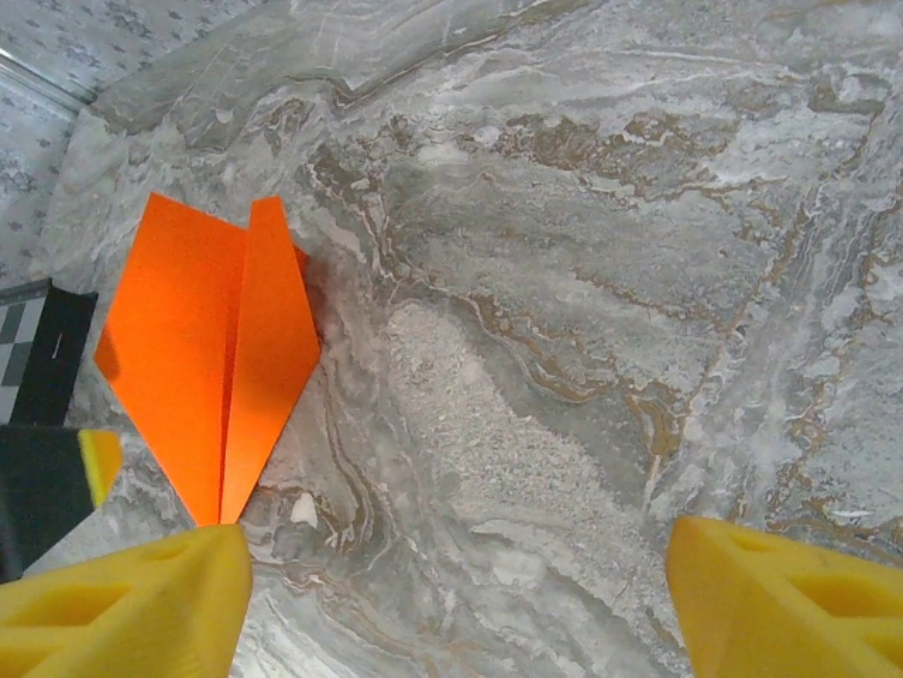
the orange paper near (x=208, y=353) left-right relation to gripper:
left
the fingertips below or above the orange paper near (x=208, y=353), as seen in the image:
below
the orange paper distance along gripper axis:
21.4 centimeters
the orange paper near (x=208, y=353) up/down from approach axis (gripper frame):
7.0 centimeters down
